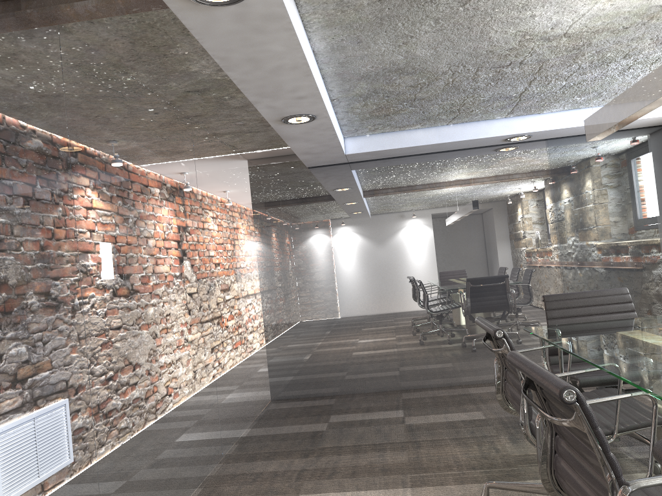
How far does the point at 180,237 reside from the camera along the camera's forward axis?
325cm

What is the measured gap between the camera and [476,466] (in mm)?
3008

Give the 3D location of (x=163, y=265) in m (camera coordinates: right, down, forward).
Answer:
(-0.86, 0.09, 2.95)

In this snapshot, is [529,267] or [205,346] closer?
[205,346]

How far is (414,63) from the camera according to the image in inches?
120

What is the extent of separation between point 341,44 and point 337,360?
3039mm

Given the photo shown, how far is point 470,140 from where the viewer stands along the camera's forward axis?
4.57 m

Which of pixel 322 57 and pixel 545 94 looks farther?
pixel 545 94

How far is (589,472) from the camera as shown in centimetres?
132

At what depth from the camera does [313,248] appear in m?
5.06

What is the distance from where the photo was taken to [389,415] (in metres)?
4.17

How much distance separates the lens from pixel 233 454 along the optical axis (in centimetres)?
362

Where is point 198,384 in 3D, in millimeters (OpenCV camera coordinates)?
(-759, 785, 3293)

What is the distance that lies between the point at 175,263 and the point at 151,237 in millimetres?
318

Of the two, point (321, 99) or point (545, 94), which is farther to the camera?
point (545, 94)

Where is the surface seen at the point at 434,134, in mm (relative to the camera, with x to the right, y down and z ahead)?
(826, -909, 4565)

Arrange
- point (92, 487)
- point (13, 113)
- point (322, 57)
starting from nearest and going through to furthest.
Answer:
point (13, 113) → point (92, 487) → point (322, 57)

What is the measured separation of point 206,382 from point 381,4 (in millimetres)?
2309

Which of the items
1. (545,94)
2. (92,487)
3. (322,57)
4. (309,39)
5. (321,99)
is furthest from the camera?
(545,94)

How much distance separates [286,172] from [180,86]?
6.95 feet

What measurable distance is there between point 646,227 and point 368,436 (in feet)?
9.66

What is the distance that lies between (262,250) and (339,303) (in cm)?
83

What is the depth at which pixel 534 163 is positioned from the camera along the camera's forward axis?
4882 millimetres
